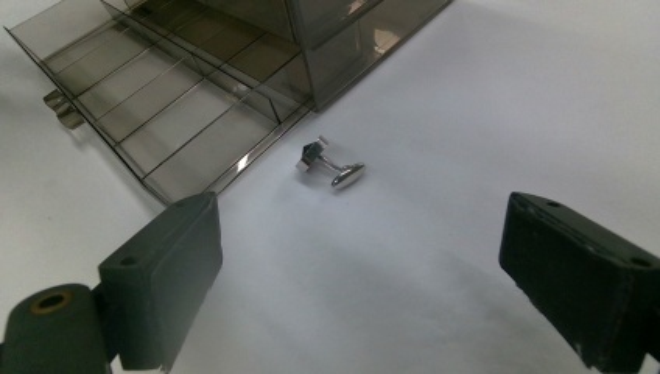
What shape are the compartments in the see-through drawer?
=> The compartments are long and rectangular.
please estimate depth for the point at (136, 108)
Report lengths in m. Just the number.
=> 0.204
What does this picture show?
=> A small shiny metal cufflink lies on a white surface between two dark gripper fingers, next to a see-through smoky plastic organizer with an open, divided drawer.
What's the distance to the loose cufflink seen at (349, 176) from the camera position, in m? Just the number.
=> 0.144
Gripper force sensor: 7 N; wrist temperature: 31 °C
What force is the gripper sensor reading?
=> The gripper force sensor reads 7 N.
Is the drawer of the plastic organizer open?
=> Yes, it is open.
